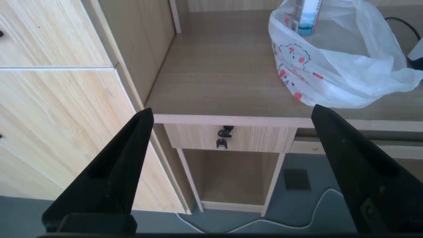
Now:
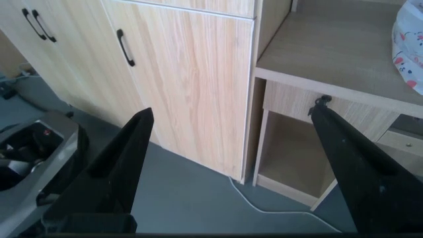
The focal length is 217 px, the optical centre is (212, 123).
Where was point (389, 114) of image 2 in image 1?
[288, 130]
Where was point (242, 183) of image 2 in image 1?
[189, 213]
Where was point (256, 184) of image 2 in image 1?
[204, 209]
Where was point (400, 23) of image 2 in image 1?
[273, 36]
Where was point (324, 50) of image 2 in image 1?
[214, 74]
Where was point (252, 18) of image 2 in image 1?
[112, 66]
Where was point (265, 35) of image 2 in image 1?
[145, 74]
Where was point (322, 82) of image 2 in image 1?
[216, 115]
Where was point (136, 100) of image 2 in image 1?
[30, 170]
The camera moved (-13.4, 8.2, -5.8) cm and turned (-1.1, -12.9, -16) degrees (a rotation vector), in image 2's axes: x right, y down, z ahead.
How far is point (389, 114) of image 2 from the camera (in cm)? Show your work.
In image 1: (288, 130)
Lens distortion: small
Corrected for the turn = (288, 130) rotated by (1.1, 12.9, 16) degrees = (343, 157)
Shift in x = 343 − 389 = -46 px
Pixels from centre = 343 − 212 = 131 px
Depth = (focal length × move right − pixels from centre × move ahead) / shift = (217 × (-13.4) − 131 × (-5.8)) / (-46) = (-2907.8 − (-759.8)) / (-46) = -2148 / (-46) = 46.7 cm
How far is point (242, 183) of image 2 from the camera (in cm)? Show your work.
In image 1: (189, 213)
Lens distortion: small
Corrected for the turn = (189, 213) rotated by (1.1, 12.9, 16) degrees = (214, 204)
Shift in x = 214 − 242 = -28 px
Pixels from centre = 214 − 212 = 2 px
Depth = (focal length × move right − pixels from centre × move ahead) / shift = (217 × (-13.4) − 2 × (-5.8)) / (-28) = (-2907.8 − (-11.6)) / (-28) = -2896.2 / (-28) = 103.4 cm
